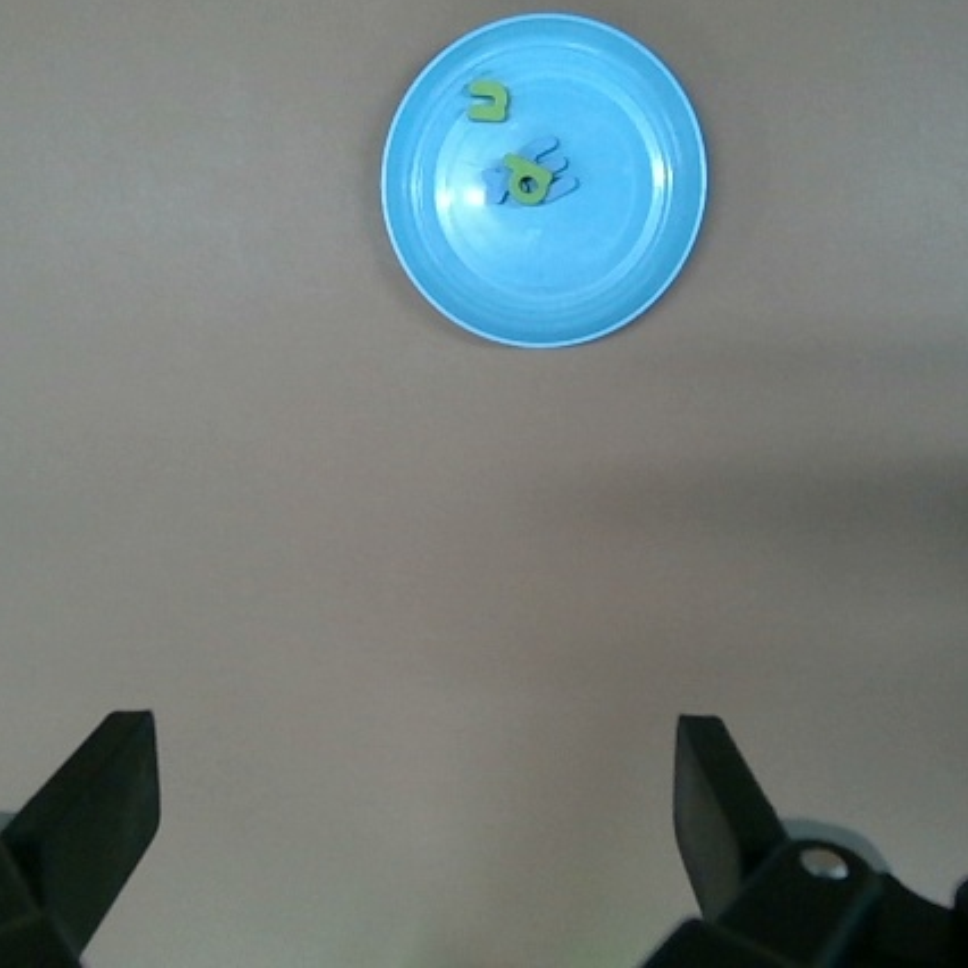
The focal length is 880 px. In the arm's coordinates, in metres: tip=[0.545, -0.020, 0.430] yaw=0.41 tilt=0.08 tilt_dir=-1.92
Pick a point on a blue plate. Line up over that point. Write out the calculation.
Blue plate: at (544, 182)
Going straight down, the gripper lands at: (493, 428)
Gap right in the image ≈ 0.035 m
Gap up in the image ≈ 0.157 m
Image right, in the arm's axes = (cos(yaw), sin(yaw)) = (cos(0.41), sin(0.41)) = (0.917, 0.399)
Image up, in the arm's axes = (-sin(yaw), cos(yaw)) = (-0.399, 0.917)
Move = gap right × image right + gap up × image up = 0.035 × (0.917, 0.399) + 0.157 × (-0.399, 0.917) = (-0.031, 0.158) m
New position = tip + move = (0.545, -0.020) + (-0.031, 0.158) = (0.514, 0.138) m
Length of the move = √((-0.031)² + 0.158²) = 0.161 m
Lined up to begin with (within 0.02 m)? 0.161 ≥ 0.02, so no
